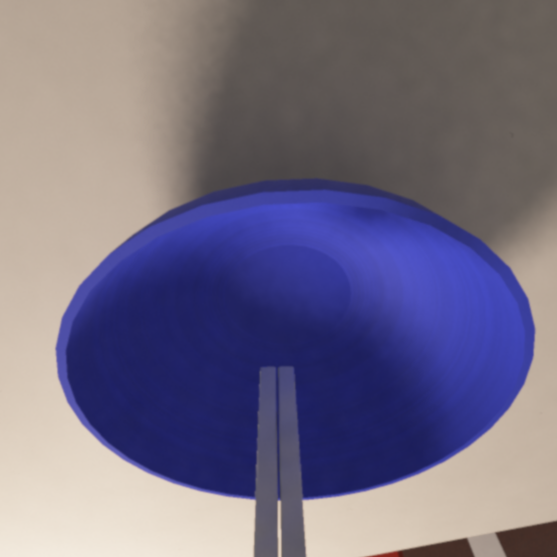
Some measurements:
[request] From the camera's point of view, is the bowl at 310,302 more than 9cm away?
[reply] Yes
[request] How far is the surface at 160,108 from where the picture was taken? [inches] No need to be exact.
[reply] 5in
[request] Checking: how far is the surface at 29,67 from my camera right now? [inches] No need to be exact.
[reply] 5in
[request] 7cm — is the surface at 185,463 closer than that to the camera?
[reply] No
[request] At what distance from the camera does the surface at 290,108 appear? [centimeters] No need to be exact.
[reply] 12cm
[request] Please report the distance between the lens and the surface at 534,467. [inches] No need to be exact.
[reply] 12in
